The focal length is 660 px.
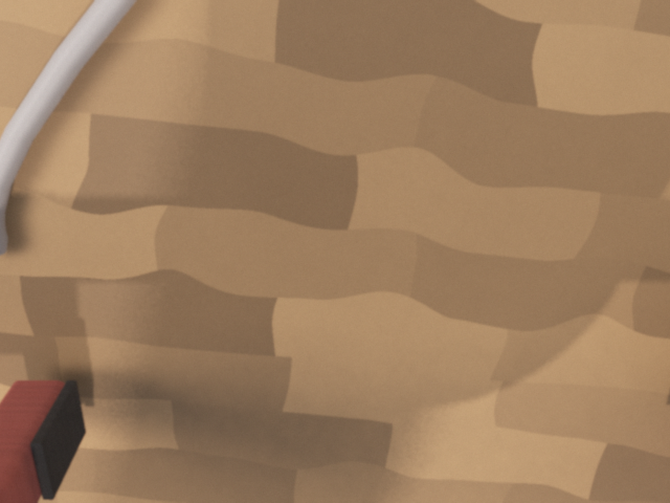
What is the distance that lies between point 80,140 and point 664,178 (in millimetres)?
86

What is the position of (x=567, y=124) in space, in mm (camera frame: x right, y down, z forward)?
(33, -18, 95)

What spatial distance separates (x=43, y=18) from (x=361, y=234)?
53 mm

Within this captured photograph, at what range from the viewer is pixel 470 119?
9.4 centimetres

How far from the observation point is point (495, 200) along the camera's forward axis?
0.099 meters

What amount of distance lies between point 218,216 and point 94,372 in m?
0.036

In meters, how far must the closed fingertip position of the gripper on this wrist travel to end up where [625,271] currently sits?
0.044

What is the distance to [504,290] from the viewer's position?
106 millimetres

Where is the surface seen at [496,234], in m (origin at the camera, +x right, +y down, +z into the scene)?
(0.025, -0.003, 0.102)

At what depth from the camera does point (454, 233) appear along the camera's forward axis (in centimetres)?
10.1

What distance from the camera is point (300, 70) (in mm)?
91

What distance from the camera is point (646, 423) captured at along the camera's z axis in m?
0.117

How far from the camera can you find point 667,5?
0.089 m

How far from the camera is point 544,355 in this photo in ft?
0.363

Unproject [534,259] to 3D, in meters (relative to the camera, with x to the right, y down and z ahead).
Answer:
(0.031, 0.001, 0.103)

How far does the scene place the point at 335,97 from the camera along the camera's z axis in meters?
0.093

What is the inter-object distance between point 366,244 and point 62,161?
0.152 ft

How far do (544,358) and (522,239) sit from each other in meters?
0.023
